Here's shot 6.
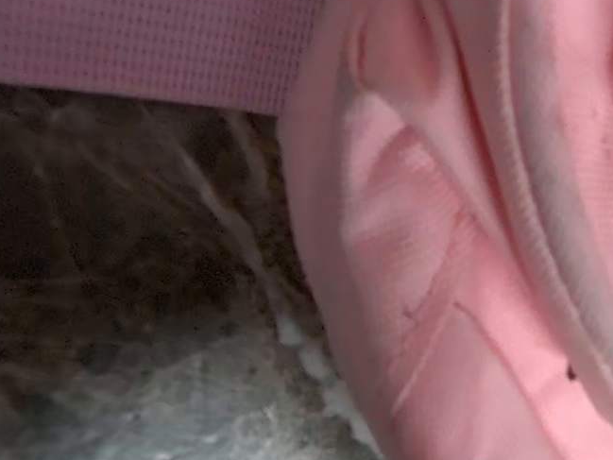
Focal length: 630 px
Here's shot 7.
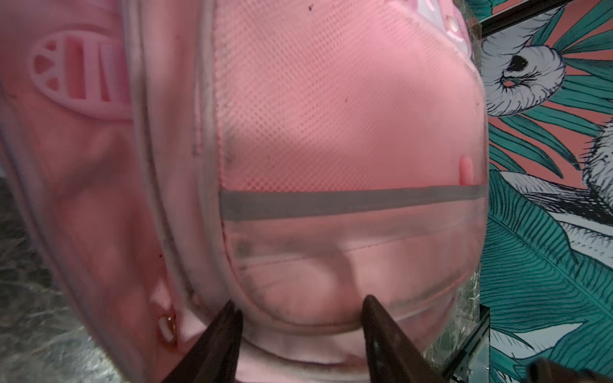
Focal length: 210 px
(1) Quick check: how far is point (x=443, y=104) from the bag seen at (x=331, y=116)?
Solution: The distance from point (x=443, y=104) to the bag seen at (x=331, y=116) is 10.4 cm.
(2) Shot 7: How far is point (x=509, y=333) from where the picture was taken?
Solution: The distance from the camera to point (x=509, y=333) comes out to 56.2 cm.
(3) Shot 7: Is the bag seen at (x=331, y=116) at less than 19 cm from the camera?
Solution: yes
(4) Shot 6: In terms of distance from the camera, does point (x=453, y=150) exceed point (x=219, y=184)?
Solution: no
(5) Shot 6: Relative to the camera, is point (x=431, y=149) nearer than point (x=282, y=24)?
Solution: yes
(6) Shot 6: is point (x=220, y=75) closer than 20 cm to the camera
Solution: yes
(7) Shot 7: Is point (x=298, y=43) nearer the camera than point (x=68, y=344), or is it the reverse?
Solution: Between point (x=68, y=344) and point (x=298, y=43), the nearer to the camera turns out to be point (x=298, y=43).
